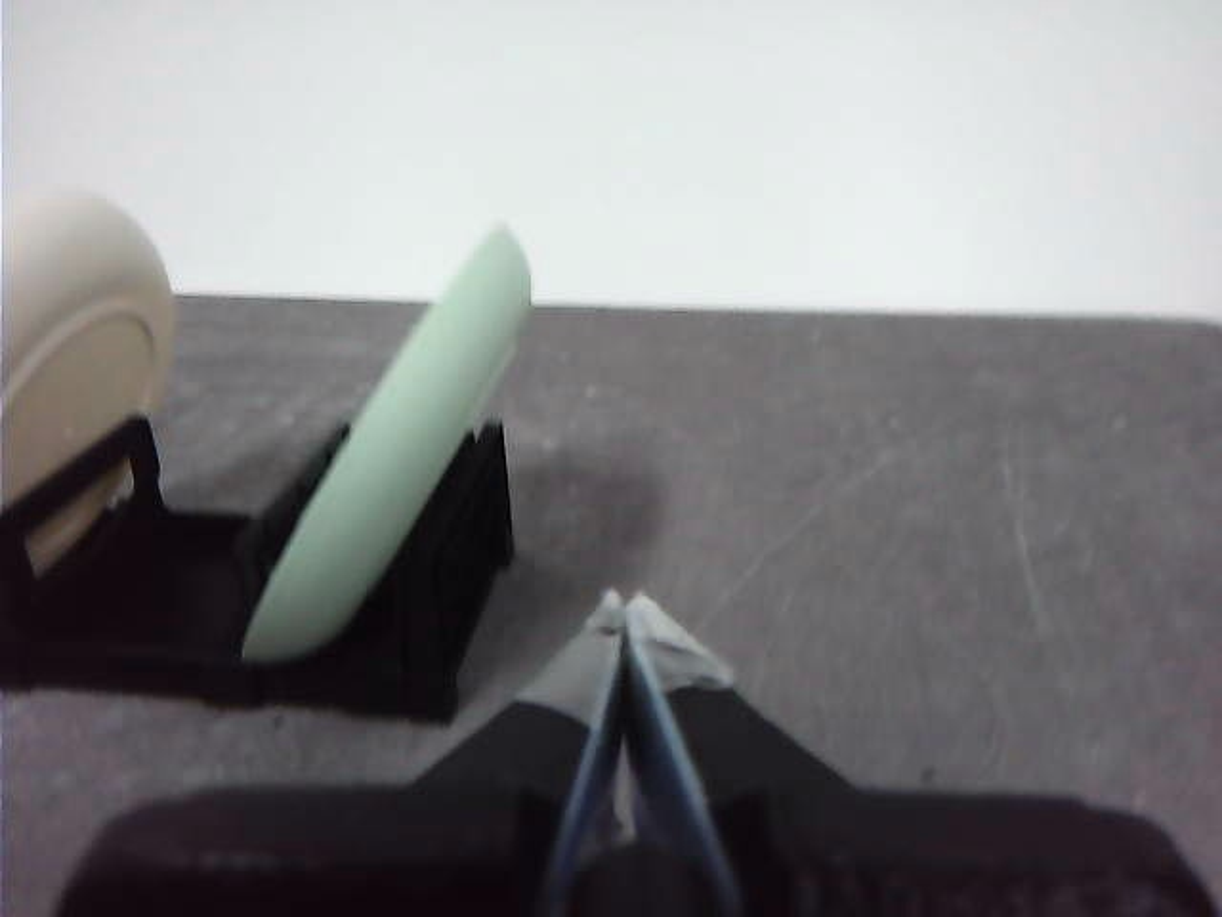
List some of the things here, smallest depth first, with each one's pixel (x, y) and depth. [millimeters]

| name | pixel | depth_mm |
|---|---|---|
| green plate | [375, 490] | 260 |
| beige plate | [88, 319] | 340 |

